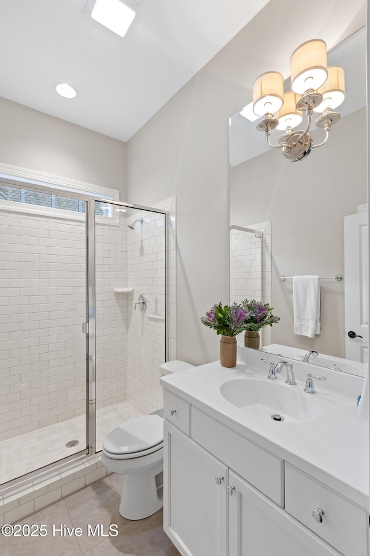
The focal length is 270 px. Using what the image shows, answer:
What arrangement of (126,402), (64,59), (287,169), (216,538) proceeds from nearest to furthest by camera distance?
(216,538)
(287,169)
(64,59)
(126,402)

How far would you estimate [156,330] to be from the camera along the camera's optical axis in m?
2.35

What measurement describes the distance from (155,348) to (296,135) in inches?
73.4

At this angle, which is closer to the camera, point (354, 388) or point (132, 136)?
point (354, 388)

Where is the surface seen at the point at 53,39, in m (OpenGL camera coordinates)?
(-0.83, 1.51, -1.70)

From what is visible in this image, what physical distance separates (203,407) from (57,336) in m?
1.57

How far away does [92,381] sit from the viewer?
6.64 ft

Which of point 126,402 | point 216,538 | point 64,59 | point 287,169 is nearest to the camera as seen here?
point 216,538

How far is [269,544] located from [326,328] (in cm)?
79

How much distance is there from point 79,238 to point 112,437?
4.54 ft

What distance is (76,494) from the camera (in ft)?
5.57

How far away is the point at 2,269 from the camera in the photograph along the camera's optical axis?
1989 mm

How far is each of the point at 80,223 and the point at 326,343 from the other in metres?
1.80

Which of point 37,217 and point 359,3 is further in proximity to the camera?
point 37,217

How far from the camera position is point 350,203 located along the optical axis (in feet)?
3.62

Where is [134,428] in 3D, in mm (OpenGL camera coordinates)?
(-310, -920, -1639)

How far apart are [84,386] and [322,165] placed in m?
2.13

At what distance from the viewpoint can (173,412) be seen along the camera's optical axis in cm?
120

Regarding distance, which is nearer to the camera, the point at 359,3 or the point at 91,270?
the point at 359,3

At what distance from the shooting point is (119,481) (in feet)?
5.94

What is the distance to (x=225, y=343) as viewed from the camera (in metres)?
1.44

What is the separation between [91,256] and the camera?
6.57 feet

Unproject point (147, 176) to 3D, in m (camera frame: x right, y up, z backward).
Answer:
(-0.36, 0.97, -2.56)
